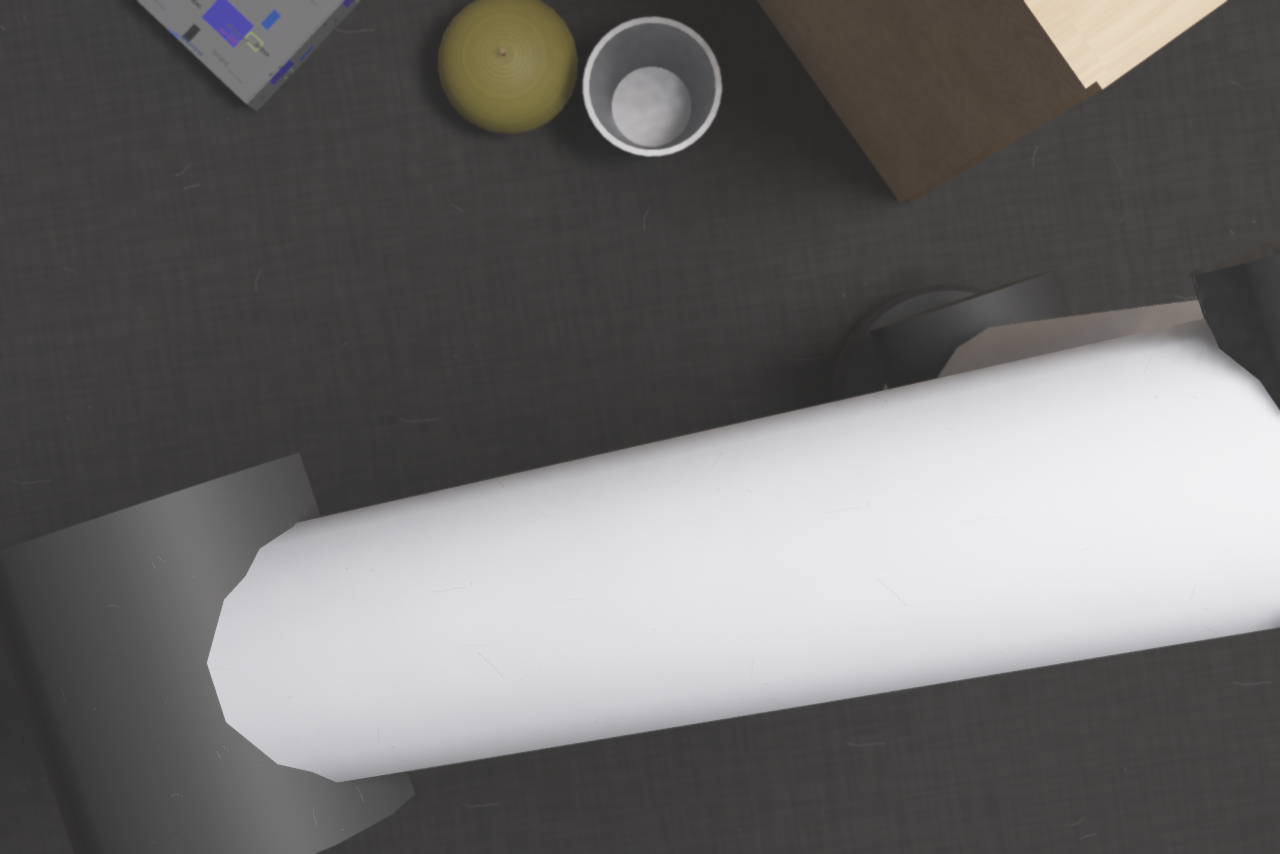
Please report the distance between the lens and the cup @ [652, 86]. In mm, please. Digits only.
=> 1177
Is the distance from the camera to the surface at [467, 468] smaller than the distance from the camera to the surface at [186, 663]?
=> No
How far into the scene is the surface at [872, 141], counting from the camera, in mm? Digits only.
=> 1134
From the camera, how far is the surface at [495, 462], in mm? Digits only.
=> 1188
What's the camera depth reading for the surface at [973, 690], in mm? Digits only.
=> 1192
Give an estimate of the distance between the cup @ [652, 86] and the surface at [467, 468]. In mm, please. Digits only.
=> 248
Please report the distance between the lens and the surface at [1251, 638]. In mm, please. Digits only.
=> 1191
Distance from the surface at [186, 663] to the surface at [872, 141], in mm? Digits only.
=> 679
